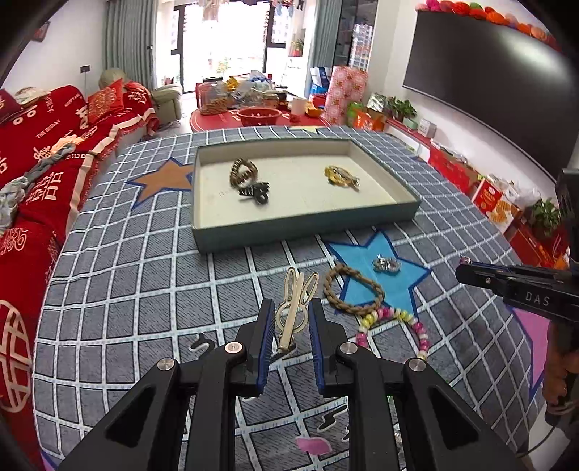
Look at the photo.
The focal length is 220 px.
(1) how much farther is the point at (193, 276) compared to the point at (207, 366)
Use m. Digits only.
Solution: 0.136
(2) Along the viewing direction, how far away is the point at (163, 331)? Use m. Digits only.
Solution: 0.156
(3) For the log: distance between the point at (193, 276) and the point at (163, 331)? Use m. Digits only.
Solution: 0.062
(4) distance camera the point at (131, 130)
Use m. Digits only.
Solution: 1.186
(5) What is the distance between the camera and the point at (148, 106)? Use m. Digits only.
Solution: 1.463
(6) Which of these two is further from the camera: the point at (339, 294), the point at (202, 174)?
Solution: point at (202, 174)
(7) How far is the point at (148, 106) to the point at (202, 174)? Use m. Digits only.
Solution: 2.060
